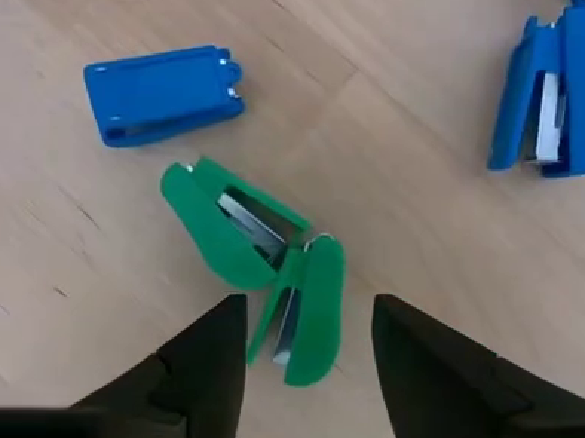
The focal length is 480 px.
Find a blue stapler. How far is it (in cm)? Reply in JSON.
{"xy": [162, 94], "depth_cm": 11.9}
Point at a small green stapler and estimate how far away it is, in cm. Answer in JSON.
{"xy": [262, 248], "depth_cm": 12.6}
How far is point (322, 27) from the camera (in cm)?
13.4
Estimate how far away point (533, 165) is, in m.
0.130
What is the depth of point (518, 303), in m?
0.133
